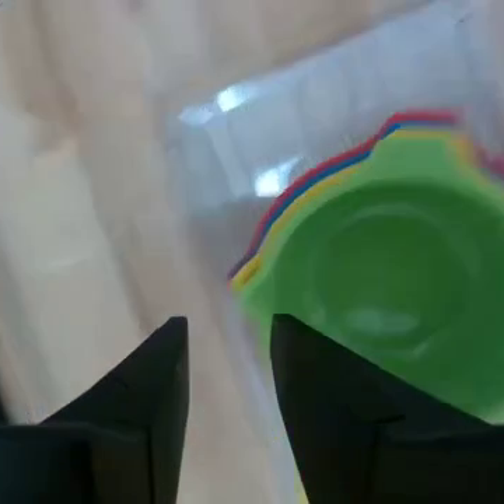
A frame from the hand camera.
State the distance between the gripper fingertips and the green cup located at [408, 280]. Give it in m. approx. 0.054m
